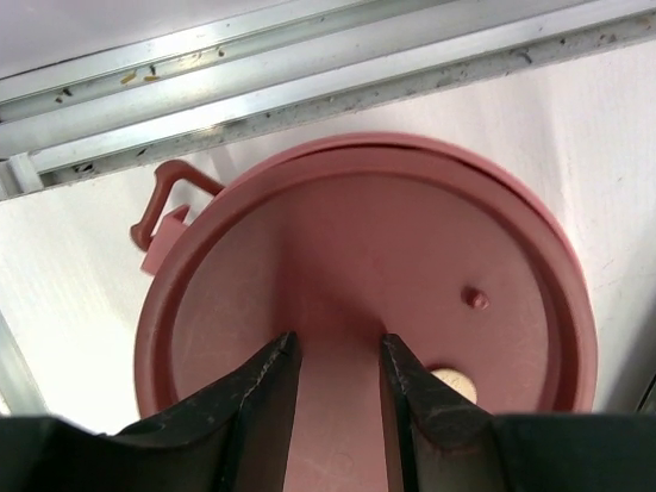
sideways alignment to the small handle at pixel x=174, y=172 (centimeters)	left 6
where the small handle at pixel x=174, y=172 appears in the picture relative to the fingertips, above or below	above
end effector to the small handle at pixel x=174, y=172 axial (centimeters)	6
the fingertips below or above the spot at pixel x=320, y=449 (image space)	above
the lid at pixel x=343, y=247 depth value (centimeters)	14
